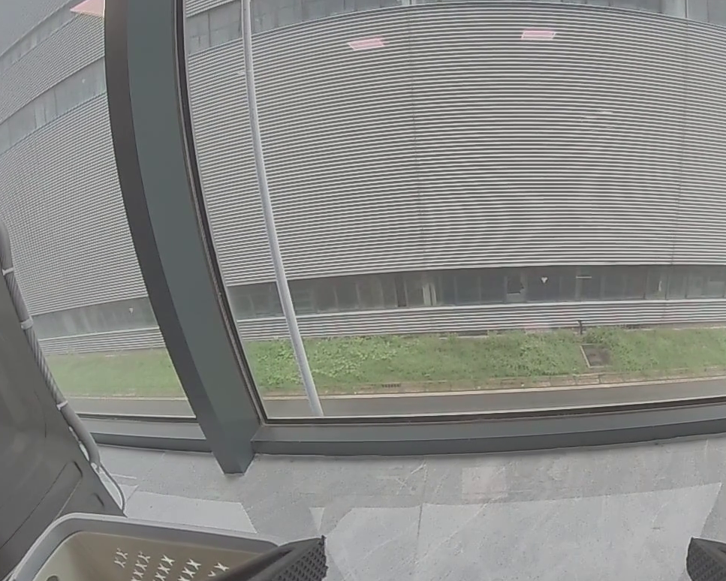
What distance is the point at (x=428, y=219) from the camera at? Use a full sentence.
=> The camera's distance to the point at (x=428, y=219) comes out to 79.1 cm.
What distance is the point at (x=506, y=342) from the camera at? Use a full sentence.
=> The camera's distance to the point at (x=506, y=342) comes out to 83.3 cm.
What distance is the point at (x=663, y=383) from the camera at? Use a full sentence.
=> The camera's distance to the point at (x=663, y=383) comes out to 75.6 cm.
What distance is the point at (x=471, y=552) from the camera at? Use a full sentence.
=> The camera's distance to the point at (x=471, y=552) comes out to 60.0 cm.
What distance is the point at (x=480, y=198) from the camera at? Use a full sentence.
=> The camera's distance to the point at (x=480, y=198) comes out to 74.9 cm.
